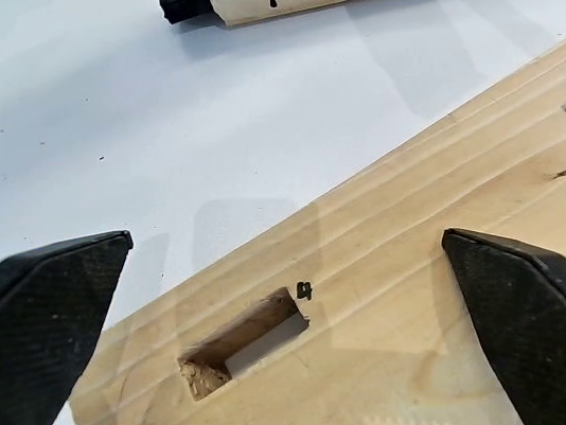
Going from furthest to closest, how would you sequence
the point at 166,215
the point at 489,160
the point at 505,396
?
the point at 166,215
the point at 489,160
the point at 505,396

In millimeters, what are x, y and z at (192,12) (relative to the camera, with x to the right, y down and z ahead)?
(-48, -105, 173)

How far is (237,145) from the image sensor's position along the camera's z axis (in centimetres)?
15.1

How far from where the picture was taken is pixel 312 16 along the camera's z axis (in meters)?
0.17

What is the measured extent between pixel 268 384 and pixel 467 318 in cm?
5.7

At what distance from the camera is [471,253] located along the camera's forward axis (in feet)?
0.26

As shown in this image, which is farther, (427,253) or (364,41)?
(364,41)

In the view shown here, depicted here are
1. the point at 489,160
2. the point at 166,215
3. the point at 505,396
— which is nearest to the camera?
the point at 505,396

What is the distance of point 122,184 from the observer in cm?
15.3

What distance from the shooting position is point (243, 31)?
0.588 ft

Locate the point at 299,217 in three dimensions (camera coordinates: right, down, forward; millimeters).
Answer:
(6, 2, 110)

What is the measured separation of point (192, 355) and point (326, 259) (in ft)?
0.17

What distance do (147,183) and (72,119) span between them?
0.219ft

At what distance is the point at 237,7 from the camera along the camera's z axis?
0.553 ft

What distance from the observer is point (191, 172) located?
0.491ft

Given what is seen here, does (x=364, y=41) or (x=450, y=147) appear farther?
(x=364, y=41)

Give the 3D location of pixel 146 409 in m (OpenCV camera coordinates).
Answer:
(-0.038, 0.055, 0.087)

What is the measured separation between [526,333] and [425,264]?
0.03 m

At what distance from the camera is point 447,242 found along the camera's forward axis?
95 millimetres

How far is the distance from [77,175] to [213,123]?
0.07 m

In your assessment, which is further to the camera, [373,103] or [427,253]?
[373,103]

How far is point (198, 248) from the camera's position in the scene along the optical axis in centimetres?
13.4

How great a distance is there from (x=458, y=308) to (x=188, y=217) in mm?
107
